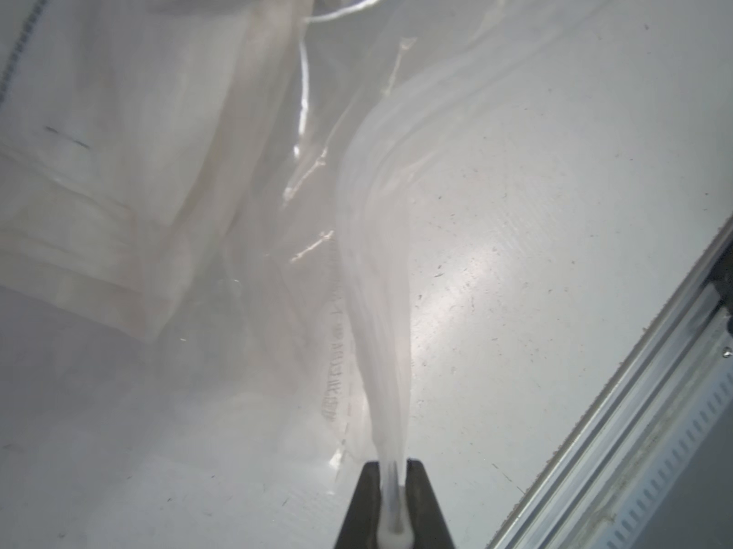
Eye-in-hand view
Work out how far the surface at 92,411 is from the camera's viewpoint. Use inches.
6.0 in
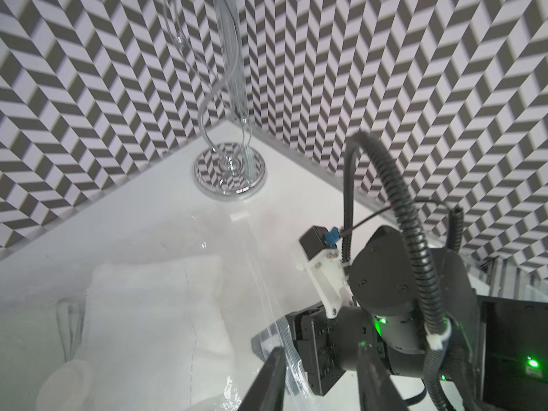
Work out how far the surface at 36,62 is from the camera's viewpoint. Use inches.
14.3 in
